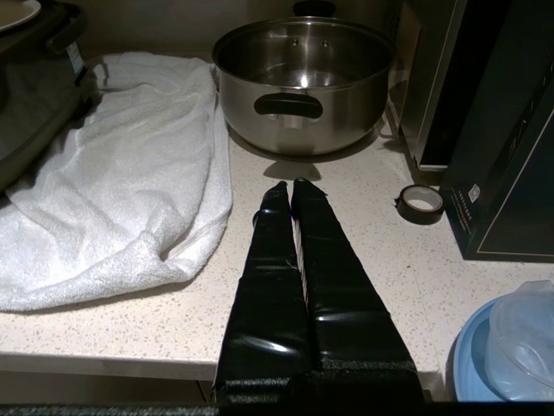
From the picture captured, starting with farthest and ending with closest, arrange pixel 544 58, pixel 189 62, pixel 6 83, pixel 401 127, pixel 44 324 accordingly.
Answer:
pixel 189 62
pixel 401 127
pixel 6 83
pixel 44 324
pixel 544 58

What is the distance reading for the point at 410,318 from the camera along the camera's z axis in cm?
35.4

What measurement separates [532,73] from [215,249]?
0.33 m

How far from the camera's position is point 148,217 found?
0.42m

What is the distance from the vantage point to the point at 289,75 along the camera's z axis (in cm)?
62.3

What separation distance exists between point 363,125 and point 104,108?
16.62 inches

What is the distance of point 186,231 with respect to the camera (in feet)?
1.36

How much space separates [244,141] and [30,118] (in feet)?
0.92

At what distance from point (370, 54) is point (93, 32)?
21.30 inches

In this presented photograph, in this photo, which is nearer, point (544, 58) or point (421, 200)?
point (544, 58)

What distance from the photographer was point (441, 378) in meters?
0.32

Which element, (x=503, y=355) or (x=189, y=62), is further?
(x=189, y=62)

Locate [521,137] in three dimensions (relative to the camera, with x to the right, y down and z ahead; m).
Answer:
(0.204, -0.059, 0.317)

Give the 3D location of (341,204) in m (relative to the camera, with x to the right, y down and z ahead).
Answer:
(0.077, -0.004, 0.460)

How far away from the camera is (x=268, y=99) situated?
401mm

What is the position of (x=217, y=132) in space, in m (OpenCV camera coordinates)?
(-0.093, -0.115, 0.565)

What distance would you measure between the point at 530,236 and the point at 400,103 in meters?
0.26

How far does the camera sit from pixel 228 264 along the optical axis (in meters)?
0.39

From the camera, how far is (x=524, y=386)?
0.956ft

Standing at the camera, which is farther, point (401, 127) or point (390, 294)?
point (401, 127)

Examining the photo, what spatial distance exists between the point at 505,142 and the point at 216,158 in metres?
0.34

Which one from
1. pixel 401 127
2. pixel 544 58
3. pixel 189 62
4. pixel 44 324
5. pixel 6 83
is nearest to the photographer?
pixel 544 58

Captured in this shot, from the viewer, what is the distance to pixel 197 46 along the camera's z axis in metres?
0.73
